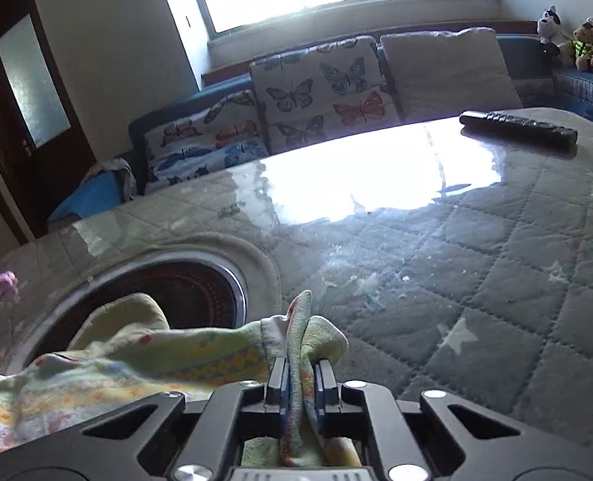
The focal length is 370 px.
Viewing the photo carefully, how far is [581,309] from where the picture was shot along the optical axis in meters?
0.162

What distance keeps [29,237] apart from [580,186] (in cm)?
303.6

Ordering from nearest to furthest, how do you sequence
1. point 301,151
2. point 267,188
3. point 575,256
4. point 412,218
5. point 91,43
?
point 575,256
point 412,218
point 267,188
point 301,151
point 91,43

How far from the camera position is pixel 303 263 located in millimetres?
277

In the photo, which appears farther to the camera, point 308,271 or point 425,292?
point 308,271

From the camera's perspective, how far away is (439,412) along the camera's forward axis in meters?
0.070

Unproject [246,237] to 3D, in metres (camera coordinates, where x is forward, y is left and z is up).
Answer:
(0.337, 0.046, 0.003)

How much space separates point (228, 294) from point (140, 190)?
63.70 inches

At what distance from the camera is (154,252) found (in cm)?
37.3

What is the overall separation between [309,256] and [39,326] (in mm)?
299

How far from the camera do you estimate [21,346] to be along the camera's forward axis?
0.294 m

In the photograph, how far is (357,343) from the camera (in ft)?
0.642

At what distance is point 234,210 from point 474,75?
1.567 m

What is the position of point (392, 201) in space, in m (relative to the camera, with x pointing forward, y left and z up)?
(0.323, -0.086, 0.037)

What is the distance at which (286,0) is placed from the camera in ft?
7.138

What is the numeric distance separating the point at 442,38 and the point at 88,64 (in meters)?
1.875

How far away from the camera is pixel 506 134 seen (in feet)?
1.300

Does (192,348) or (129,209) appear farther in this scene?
(129,209)

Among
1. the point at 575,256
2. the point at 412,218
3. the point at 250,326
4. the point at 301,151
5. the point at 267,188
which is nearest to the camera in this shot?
the point at 250,326

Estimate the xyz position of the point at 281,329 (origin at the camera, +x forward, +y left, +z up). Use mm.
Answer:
(171, 7, -42)

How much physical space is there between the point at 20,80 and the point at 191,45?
56.49 inches

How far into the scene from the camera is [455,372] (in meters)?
0.160

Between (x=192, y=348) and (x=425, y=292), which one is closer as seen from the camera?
(x=192, y=348)
